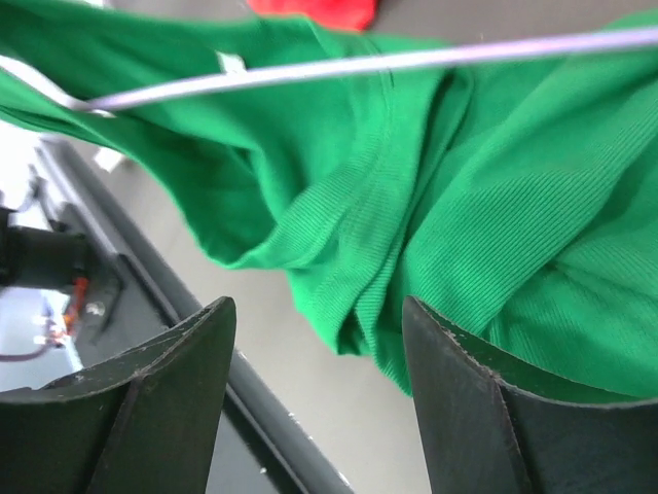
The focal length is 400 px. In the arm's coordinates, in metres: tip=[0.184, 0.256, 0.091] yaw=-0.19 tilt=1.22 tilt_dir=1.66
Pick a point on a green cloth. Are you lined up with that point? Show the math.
Green cloth: at (487, 190)
Where the gripper would land, going straight down: (375, 314)
Offset right in the picture ~ 0.055 m
Offset up in the picture ~ 0.044 m
Picture right, in the arm's axes = (cos(yaw), sin(yaw)) = (cos(-0.19), sin(-0.19)) = (0.982, -0.189)
Picture up, in the arm's axes = (-sin(yaw), cos(yaw)) = (0.189, 0.982)
Move = offset right * picture right + offset up * picture up = 0.055 * (0.982, -0.189) + 0.044 * (0.189, 0.982) = (0.062, 0.033) m
Goal = tip + move = (0.184, 0.256) + (0.062, 0.033) = (0.246, 0.289) m
Length of the move = sqrt(0.062**2 + 0.033**2) = 0.070 m
Lined up (within 0.02 m)? 0.070 >= 0.02, so no
